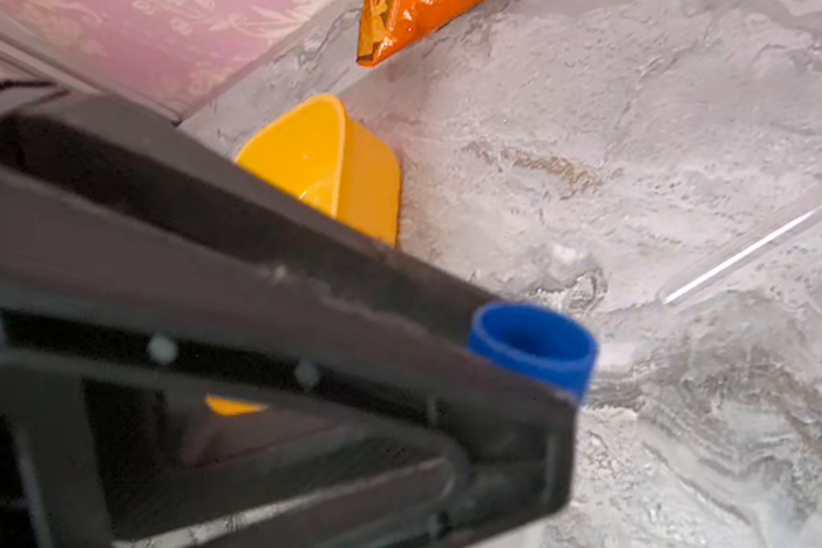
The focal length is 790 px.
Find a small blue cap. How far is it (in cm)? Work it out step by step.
Location: (536, 342)
Opposite edges: (475, 316), (594, 367)
Span in the image = sqrt((594 - 475)^2 + (367 - 316)^2) = 129 px
Real span: about 1.6 cm
Depth = focal length * real span / span in the image = 790 * 1.6 / 129 = 9.8 cm
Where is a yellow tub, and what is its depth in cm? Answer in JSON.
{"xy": [357, 156], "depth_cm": 52.1}
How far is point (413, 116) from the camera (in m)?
0.578
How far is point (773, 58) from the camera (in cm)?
37.4
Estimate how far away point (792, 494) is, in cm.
31.2
